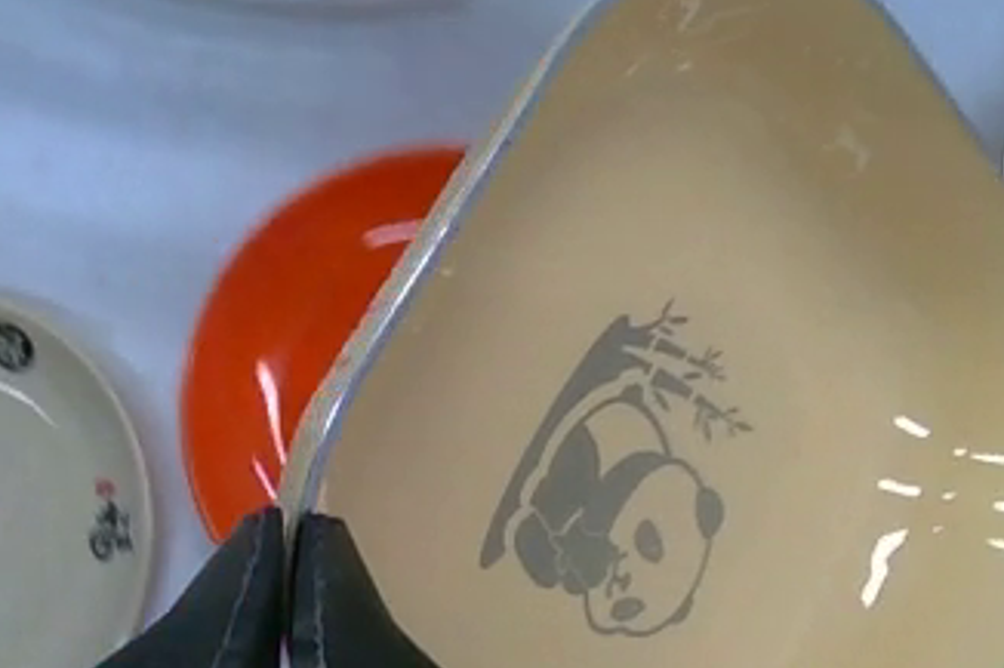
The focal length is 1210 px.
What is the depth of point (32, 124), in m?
0.398
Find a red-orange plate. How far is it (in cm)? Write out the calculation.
Location: (297, 284)
Opposite edges: (191, 488), (373, 157)
Apparent span = √((373 − 191)² + (488 − 157)²) = 378 px
Physical span ≈ 11.1 cm
Distance from the camera = focal length × physical span / apparent span = 1210 × 11.1 / 378 = 35.5 cm
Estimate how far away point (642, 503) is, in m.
0.201
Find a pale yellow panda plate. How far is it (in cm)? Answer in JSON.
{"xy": [694, 438], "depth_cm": 20.5}
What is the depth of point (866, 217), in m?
0.215
